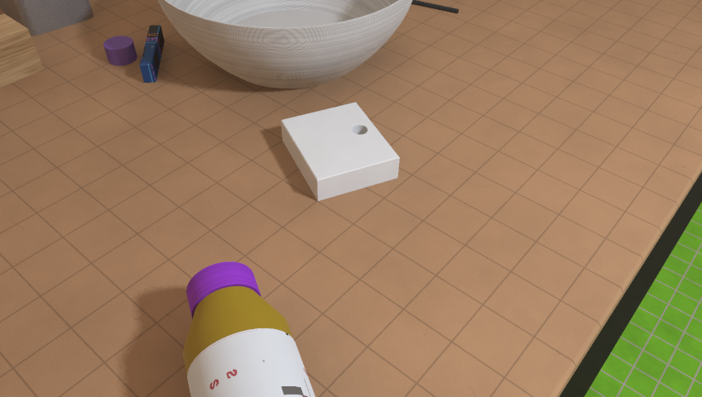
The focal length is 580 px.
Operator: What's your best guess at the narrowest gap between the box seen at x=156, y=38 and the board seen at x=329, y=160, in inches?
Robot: 5
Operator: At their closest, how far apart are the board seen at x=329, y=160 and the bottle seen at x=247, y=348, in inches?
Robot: 3
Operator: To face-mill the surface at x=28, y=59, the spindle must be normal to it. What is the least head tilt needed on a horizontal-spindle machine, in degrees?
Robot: 0
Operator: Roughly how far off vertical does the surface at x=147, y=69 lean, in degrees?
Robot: 1
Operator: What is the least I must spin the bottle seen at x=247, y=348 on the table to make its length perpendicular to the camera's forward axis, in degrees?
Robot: 69
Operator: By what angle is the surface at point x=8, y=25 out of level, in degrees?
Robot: 0
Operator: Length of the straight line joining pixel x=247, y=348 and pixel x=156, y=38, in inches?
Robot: 12
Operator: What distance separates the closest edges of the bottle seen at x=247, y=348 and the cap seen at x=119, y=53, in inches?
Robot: 10
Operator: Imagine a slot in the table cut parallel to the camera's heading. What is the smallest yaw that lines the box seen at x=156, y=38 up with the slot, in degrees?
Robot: 8
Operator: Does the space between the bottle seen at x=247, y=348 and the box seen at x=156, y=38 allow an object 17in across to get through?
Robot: No
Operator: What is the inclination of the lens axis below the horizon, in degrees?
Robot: 44
